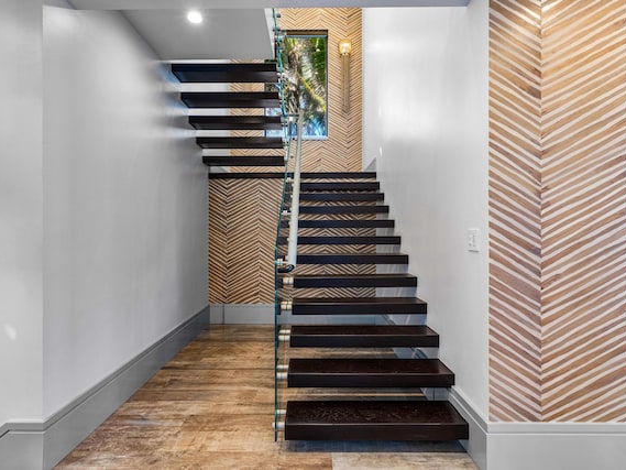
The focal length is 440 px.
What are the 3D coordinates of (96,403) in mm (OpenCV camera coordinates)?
(-1470, 1141, 2973)

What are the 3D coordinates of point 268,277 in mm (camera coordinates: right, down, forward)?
(-666, 648, 6666)

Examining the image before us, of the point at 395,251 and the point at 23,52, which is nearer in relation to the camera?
the point at 23,52

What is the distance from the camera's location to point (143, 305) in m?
3.94

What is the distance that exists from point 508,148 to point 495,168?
0.43 ft

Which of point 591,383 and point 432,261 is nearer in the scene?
point 591,383

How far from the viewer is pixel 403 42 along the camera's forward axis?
15.4 feet

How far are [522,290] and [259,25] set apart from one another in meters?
2.80

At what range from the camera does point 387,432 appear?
268 cm

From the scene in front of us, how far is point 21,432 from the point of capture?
2429 mm

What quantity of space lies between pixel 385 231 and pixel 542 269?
3247 mm

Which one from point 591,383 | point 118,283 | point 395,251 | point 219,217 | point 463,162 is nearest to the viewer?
point 591,383

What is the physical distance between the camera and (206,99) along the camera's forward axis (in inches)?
196

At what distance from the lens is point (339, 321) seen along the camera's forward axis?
238 inches

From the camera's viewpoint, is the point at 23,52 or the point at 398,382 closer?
the point at 23,52

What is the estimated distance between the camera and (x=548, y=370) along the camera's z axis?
2.41m

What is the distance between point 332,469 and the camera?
2.47 m

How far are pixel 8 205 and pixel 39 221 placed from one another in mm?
183

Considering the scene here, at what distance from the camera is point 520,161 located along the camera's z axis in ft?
7.94

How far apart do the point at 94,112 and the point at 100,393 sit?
1.94 meters

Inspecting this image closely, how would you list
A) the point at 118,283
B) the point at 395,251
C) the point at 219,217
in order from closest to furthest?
1. the point at 118,283
2. the point at 395,251
3. the point at 219,217

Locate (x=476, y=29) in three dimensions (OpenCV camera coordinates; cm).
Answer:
(98, -123, 265)

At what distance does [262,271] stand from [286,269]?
368cm
